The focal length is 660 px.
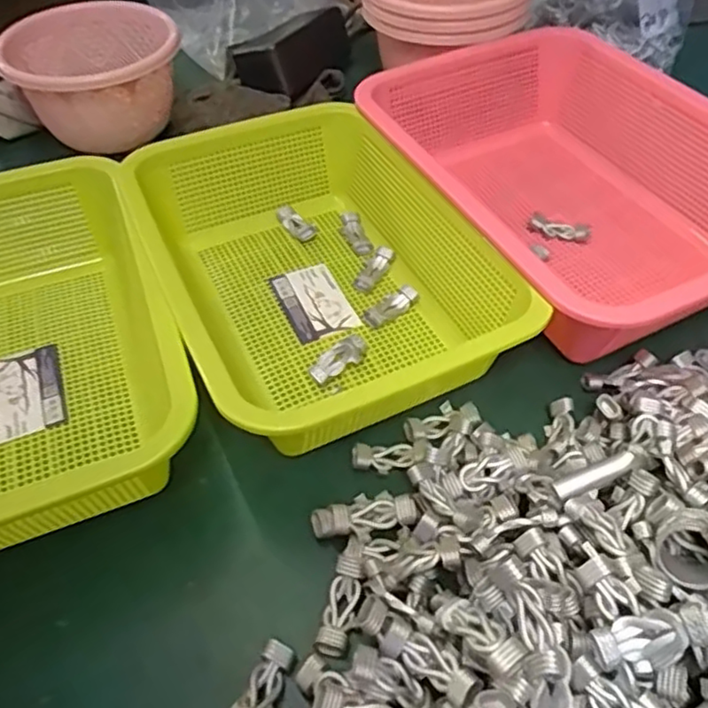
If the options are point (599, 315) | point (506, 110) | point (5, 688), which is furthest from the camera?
point (506, 110)

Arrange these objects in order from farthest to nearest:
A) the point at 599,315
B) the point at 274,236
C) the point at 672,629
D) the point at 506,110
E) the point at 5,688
1. the point at 506,110
2. the point at 274,236
3. the point at 599,315
4. the point at 5,688
5. the point at 672,629

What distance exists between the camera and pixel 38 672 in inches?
12.26

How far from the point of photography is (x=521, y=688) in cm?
25.3

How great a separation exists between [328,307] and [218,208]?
12.5cm

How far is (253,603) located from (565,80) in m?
0.488

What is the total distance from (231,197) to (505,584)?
1.146ft

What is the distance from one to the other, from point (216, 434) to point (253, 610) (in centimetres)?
9.8

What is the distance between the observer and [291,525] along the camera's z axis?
1.167 ft

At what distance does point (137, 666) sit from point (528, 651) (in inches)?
7.16

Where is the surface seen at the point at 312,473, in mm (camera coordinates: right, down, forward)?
(-23, 66, 372)

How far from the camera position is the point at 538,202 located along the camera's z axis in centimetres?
52.7

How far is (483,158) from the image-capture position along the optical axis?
22.14 inches

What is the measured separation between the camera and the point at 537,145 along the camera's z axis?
566 millimetres

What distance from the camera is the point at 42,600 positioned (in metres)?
0.333

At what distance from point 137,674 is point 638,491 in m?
0.246

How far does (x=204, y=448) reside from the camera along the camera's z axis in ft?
1.244

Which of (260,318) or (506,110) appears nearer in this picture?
(260,318)

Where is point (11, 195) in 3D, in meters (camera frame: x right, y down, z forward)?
(-0.231, -0.107, 0.443)

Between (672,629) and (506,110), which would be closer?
(672,629)

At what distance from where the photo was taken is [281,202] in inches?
20.27

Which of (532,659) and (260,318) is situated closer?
(532,659)

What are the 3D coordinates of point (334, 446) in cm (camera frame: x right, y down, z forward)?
(-1.1, 5.2, 37.9)
